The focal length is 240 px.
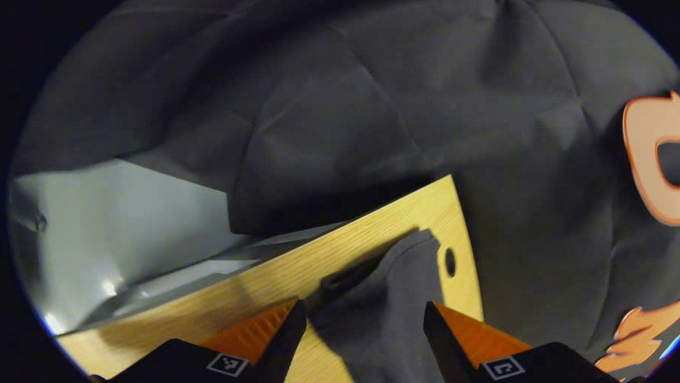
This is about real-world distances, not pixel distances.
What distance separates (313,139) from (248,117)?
175mm

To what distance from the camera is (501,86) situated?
13.34 inches

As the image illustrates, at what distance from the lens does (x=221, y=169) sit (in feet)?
2.216

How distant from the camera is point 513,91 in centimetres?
33.0

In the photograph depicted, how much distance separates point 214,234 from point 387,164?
69.3cm

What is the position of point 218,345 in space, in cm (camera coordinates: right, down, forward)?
(-6.2, 8.1, 8.1)

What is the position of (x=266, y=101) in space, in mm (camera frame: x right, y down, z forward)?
(-167, -231, 485)

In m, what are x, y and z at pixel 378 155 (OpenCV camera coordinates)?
(0.091, -0.098, 0.559)

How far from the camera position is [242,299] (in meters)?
0.135

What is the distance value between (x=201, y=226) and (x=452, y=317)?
2.945 ft

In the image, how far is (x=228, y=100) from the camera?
46.8 centimetres

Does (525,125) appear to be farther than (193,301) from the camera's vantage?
Yes

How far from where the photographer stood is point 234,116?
516mm

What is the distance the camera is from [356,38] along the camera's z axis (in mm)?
358

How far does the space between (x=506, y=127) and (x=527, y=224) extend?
0.234 metres

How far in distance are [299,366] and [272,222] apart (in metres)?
0.699

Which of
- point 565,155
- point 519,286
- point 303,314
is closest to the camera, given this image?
point 303,314

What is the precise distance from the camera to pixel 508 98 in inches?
13.61

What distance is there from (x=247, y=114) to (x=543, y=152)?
0.650 m

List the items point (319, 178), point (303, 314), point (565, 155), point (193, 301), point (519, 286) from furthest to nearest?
1. point (319, 178)
2. point (519, 286)
3. point (565, 155)
4. point (303, 314)
5. point (193, 301)

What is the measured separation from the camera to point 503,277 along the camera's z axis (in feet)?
1.413

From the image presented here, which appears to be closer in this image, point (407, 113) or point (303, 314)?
point (303, 314)

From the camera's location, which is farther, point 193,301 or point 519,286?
point 519,286
